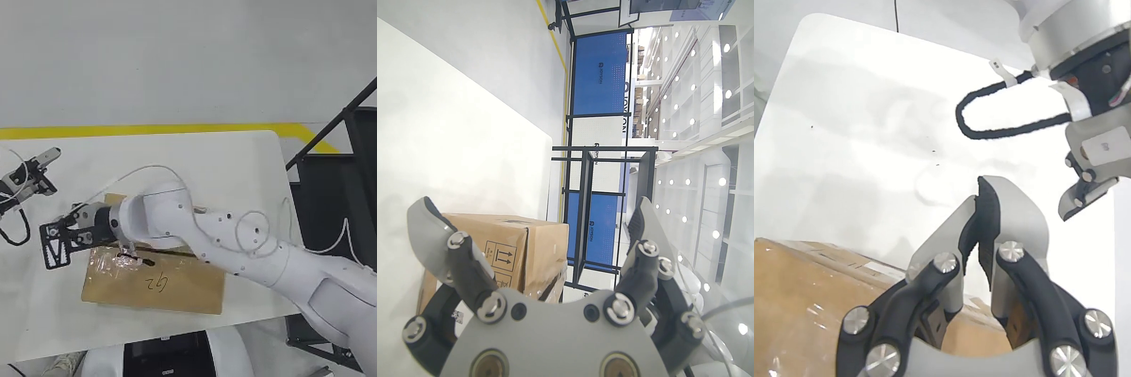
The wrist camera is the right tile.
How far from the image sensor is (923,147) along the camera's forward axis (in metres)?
0.39

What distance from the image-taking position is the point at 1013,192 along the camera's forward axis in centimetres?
10.4

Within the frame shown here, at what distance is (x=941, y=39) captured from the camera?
114.4 centimetres

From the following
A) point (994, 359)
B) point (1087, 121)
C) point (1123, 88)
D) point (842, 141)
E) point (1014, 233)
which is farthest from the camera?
point (842, 141)

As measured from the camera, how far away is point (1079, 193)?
0.19 m

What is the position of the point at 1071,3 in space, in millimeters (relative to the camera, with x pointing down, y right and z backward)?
(-95, 64, -115)

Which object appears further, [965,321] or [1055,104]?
[1055,104]

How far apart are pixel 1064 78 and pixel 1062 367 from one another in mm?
152

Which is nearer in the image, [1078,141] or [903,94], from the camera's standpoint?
[1078,141]

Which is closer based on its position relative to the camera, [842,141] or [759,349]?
[759,349]

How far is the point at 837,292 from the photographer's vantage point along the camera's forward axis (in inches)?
7.01

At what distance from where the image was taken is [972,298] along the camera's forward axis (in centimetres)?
33.1

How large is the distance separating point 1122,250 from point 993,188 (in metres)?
1.33

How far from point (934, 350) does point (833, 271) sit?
142 mm

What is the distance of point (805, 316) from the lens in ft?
0.57

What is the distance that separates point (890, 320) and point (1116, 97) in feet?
0.50

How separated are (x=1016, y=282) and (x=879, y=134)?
0.36 metres

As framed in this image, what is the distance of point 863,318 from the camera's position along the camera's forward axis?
0.07 metres

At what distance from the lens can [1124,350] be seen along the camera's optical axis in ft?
3.12

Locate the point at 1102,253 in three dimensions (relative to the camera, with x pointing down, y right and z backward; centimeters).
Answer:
(11.4, 27.5, -38.1)

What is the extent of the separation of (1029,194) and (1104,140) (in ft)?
0.83

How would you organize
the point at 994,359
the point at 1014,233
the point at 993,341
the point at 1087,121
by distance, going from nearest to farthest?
the point at 994,359 → the point at 1014,233 → the point at 1087,121 → the point at 993,341

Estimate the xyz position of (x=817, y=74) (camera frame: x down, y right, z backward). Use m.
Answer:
(-0.170, -0.189, -0.400)
